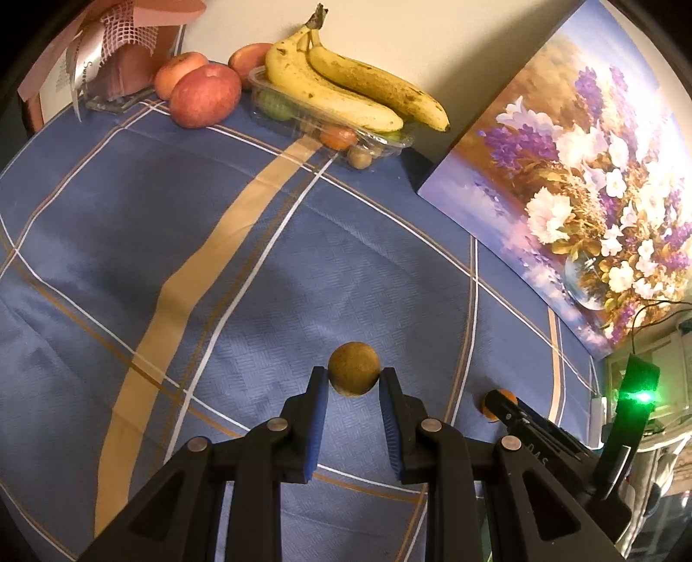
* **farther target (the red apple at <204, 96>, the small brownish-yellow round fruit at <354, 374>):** The red apple
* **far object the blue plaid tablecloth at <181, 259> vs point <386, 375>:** The blue plaid tablecloth at <181, 259>
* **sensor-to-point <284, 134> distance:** 235 mm
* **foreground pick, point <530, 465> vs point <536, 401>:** Point <530, 465>
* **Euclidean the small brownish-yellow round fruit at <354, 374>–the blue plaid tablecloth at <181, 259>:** 140 mm
